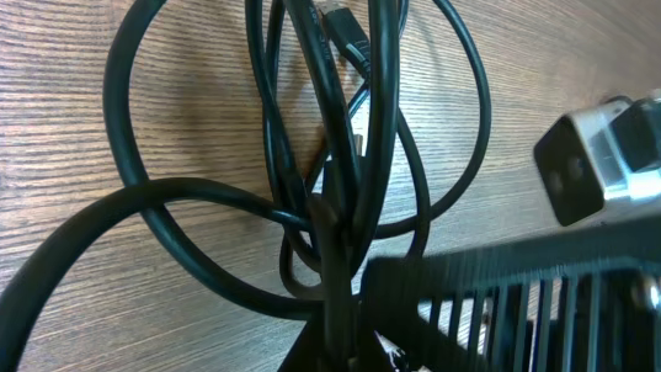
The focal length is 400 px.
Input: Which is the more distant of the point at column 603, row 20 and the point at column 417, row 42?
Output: point at column 603, row 20
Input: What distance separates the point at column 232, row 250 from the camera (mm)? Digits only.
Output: 181
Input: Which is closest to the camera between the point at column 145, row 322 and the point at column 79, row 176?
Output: point at column 79, row 176
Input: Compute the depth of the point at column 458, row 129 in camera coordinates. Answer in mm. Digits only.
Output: 272
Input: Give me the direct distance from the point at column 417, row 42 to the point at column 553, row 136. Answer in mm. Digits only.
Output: 97
